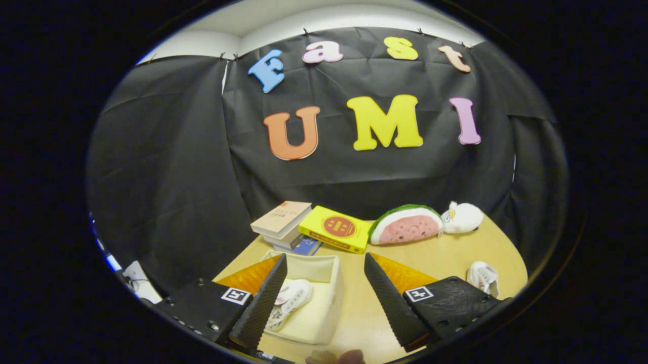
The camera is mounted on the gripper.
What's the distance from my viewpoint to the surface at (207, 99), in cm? 65.8 cm
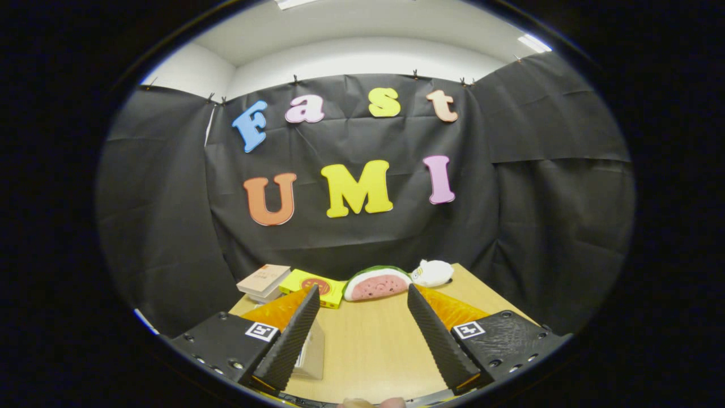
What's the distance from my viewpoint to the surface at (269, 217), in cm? 91.0 cm
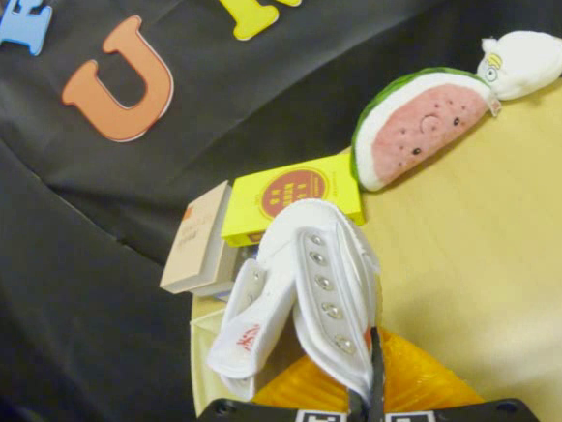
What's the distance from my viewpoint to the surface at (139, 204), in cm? 91.0 cm
